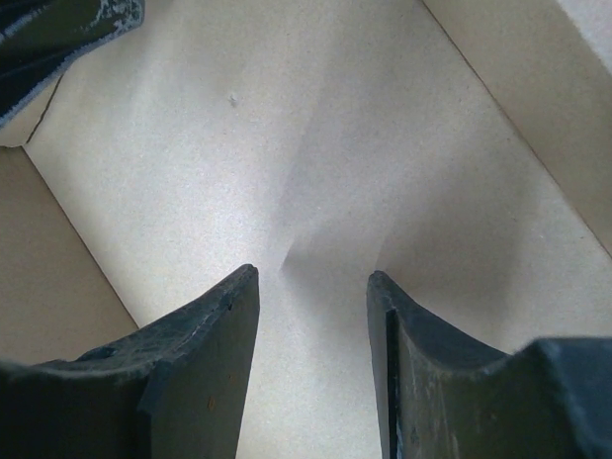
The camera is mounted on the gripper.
sensor-to-pixel 547,216 distance: 12 cm
sensor-to-pixel 416,55 distance: 13 cm
sensor-to-pixel 71,148 distance: 20 cm
sensor-to-pixel 556,123 distance: 11 cm
